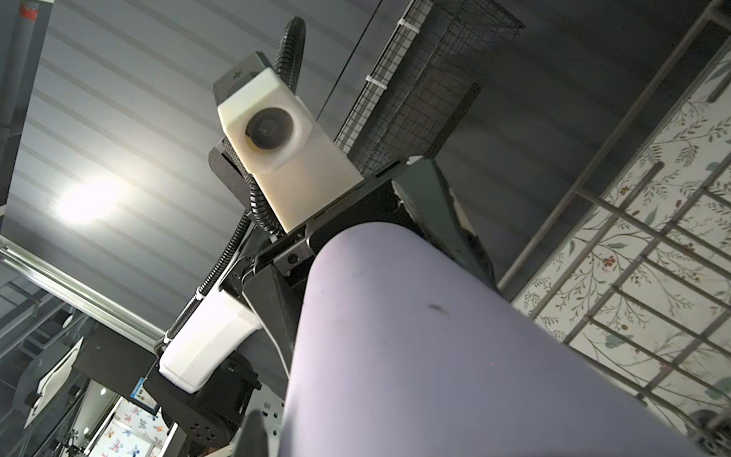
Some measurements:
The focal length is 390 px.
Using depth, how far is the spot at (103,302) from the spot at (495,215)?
80.6 cm
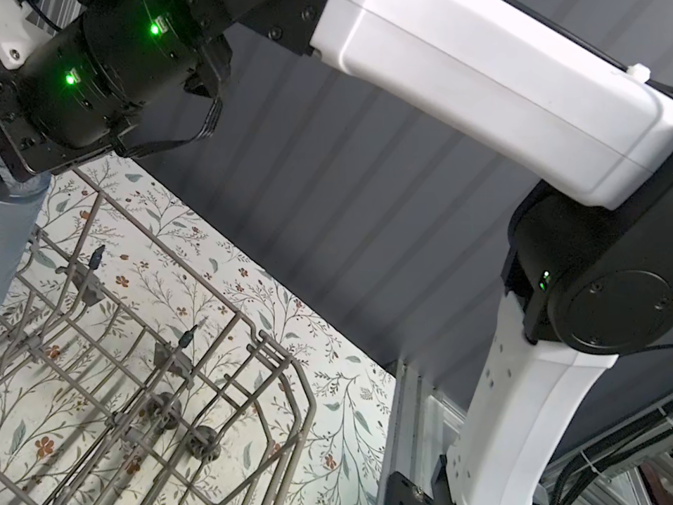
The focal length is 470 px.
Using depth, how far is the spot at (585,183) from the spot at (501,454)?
21.6 cm
